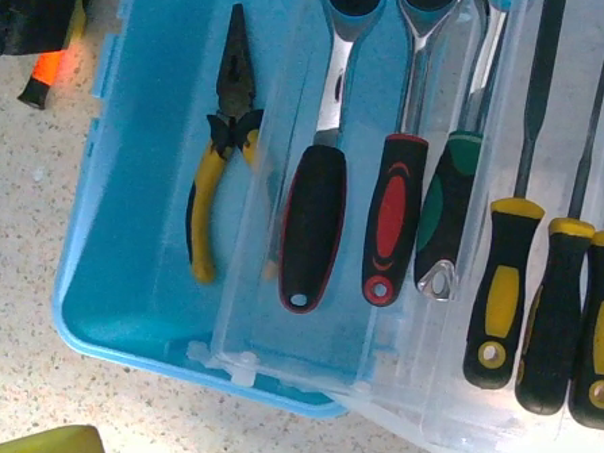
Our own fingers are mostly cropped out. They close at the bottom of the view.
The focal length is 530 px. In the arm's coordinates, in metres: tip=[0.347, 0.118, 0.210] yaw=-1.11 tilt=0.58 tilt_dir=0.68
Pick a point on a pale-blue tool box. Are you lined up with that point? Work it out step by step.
Pale-blue tool box: at (127, 318)
Spot straight below the gripper: (417, 355)
Error right in the picture ≈ -0.155 m
Error up in the picture ≈ 0.021 m
Picture right, in the arm's axes = (cos(yaw), sin(yaw)) = (cos(-1.11), sin(-1.11)) = (0.445, -0.896)
Picture up, in the arm's axes = (-sin(yaw), cos(yaw)) = (0.896, 0.445)
Move = error right × picture right + error up × picture up = -0.155 × (0.445, -0.896) + 0.021 × (0.896, 0.445) = (-0.050, 0.148) m
Goal = tip + move = (0.347, 0.118) + (-0.050, 0.148) = (0.297, 0.266) m
Distance to move = √((-0.050)² + 0.148²) = 0.156 m
Lined up (within 0.02 m)? 0.156 ≥ 0.02, so no
